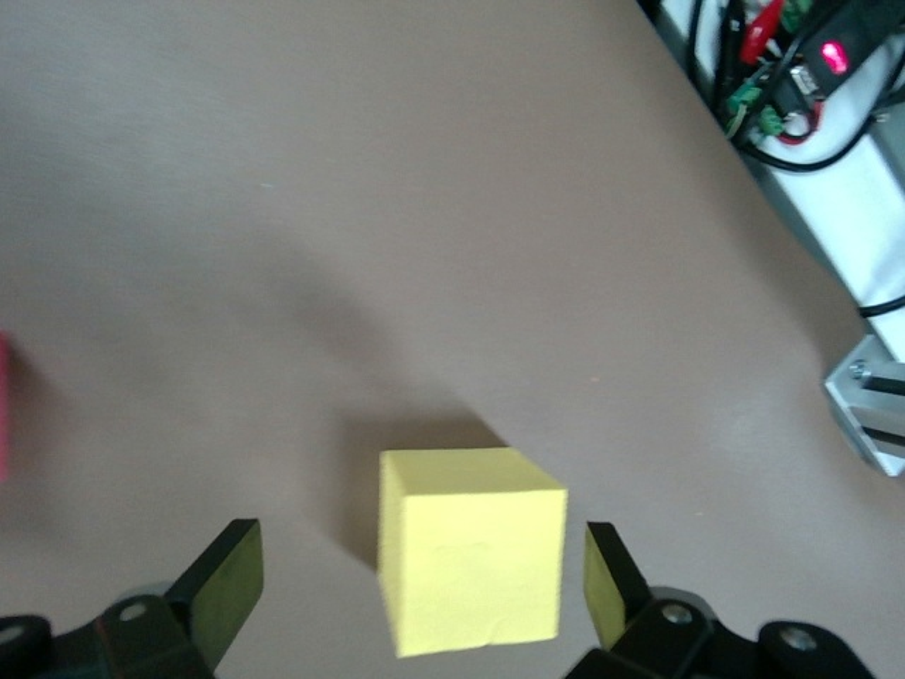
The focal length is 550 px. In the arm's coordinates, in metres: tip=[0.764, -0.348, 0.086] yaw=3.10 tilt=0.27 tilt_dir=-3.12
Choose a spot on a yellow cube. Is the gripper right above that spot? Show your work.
Yellow cube: at (468, 567)
Where the gripper would land: (405, 517)
Error right in the image ≈ 0.023 m
Error up in the image ≈ -0.022 m
Image right, in the arm's axes = (cos(yaw), sin(yaw)) = (cos(3.10), sin(3.10)) = (-0.999, 0.042)
Image up, in the arm's axes = (-sin(yaw), cos(yaw)) = (-0.042, -0.999)
Move = error right * image right + error up * image up = 0.023 * (-0.999, 0.042) + (-0.022) * (-0.042, -0.999) = (-0.022, 0.023) m
New position = tip + move = (0.764, -0.348) + (-0.022, 0.023) = (0.742, -0.325) m
Distance to move = sqrt((-0.022)^2 + 0.023^2) = 0.032 m
Lined up (within 0.02 m)? 0.032 >= 0.02, so no
